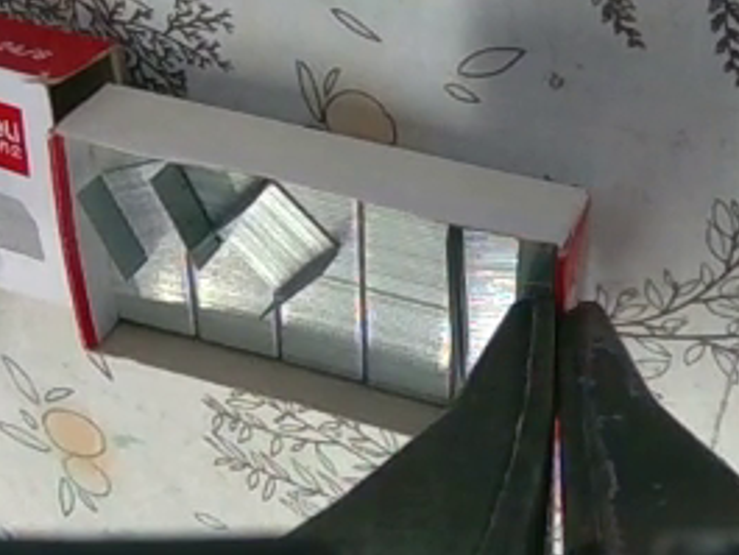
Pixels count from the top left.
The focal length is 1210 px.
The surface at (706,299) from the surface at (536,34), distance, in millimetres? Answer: about 40 mm
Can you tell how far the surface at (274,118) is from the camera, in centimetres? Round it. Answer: about 16 cm
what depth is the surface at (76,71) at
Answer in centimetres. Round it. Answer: about 16 cm
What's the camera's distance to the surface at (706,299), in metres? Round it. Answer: about 0.15 m
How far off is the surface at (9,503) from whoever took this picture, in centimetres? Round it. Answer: about 25 cm
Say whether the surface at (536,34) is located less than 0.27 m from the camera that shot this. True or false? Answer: true
